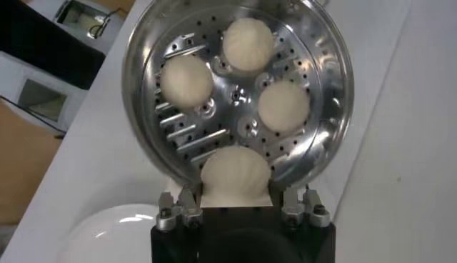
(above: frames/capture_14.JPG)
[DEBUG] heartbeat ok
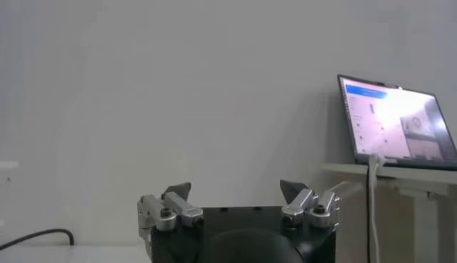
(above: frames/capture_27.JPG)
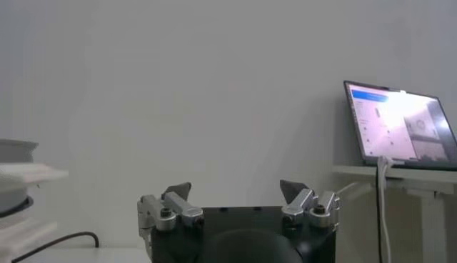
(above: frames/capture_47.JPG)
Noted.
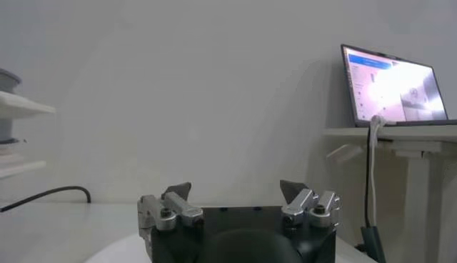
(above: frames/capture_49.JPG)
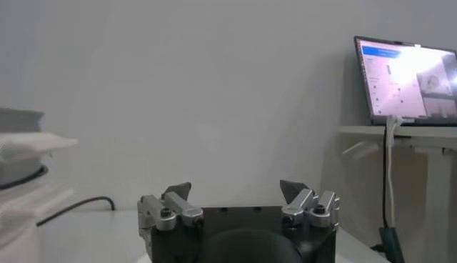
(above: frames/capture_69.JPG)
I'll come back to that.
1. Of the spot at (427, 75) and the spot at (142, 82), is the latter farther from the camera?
no
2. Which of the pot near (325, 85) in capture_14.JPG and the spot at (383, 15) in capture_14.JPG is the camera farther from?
The spot at (383, 15) in capture_14.JPG is further.
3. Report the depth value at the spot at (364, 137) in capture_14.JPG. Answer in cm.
55.0 centimeters or so.
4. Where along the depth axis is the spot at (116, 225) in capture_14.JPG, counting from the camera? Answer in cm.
Estimated at 46.0 centimeters.
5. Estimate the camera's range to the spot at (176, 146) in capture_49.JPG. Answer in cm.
It's about 57.9 centimeters away.
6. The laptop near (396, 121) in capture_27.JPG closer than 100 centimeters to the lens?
yes
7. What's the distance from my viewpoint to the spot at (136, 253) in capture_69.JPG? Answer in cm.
Maybe 38.3 centimeters.
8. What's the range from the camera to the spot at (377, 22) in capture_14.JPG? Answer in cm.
Somewhere near 57.6 centimeters.
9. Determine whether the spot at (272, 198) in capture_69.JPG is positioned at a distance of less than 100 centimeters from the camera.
yes
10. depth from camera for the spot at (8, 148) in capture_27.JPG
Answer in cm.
Roughly 49.1 centimeters from the viewpoint.
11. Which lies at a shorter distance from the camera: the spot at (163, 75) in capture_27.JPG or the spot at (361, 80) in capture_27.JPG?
The spot at (163, 75) in capture_27.JPG is closer.
